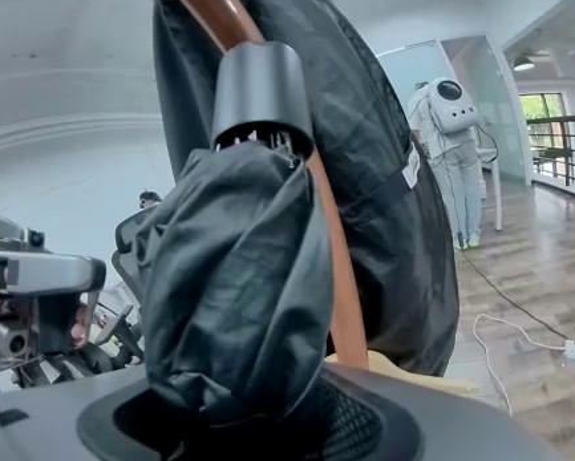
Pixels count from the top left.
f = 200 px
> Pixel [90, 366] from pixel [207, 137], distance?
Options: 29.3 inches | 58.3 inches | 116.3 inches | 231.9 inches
58.3 inches
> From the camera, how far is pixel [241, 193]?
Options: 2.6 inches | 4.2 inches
2.6 inches
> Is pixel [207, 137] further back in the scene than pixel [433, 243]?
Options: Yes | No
Yes
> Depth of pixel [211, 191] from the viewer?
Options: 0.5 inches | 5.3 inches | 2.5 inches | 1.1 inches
2.5 inches
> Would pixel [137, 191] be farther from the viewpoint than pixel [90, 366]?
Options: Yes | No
Yes
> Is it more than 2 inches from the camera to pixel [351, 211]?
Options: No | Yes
Yes
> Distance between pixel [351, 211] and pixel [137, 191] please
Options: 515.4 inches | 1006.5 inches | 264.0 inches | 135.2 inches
135.2 inches
